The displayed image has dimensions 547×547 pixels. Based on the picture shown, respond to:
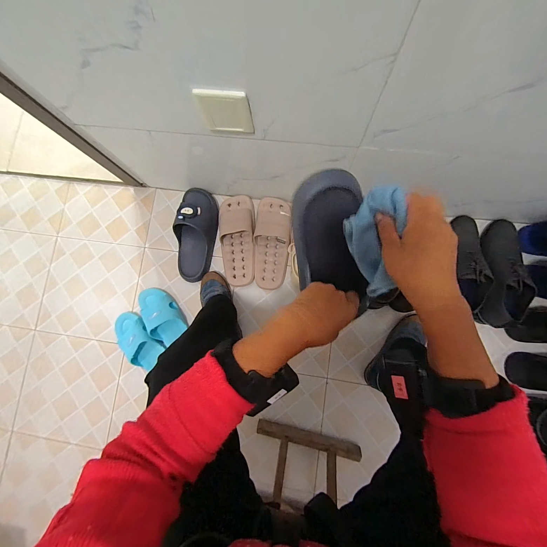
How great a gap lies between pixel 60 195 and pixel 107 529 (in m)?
1.011

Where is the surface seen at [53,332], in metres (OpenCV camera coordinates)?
(-0.702, 0.190, 0.806)

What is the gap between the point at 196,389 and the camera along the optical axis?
25.3 cm

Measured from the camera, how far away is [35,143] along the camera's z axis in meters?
0.845

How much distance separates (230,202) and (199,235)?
148mm

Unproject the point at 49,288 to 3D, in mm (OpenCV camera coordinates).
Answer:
(-733, 48, 826)

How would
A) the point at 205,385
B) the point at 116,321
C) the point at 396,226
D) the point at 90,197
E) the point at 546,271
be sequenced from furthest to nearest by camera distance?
the point at 90,197
the point at 116,321
the point at 546,271
the point at 396,226
the point at 205,385

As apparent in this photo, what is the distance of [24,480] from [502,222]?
1662mm

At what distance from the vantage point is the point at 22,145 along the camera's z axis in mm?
866

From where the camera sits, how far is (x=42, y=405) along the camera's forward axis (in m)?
0.809

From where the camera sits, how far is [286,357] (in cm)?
26.0

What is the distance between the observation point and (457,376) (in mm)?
224

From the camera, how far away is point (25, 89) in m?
0.448

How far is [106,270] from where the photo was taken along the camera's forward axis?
813mm

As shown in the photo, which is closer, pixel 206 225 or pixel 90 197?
pixel 206 225

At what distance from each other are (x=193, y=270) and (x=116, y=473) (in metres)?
0.570

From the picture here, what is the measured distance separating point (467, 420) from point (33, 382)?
1139 millimetres

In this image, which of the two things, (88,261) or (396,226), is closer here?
(396,226)

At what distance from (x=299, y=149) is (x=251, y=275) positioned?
1.312 feet

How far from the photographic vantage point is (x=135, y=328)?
2.417ft

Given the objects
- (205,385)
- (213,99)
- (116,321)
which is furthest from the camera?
(116,321)

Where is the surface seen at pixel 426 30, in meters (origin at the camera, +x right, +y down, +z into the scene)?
(0.358, -0.571, 0.591)

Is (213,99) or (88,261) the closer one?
(213,99)
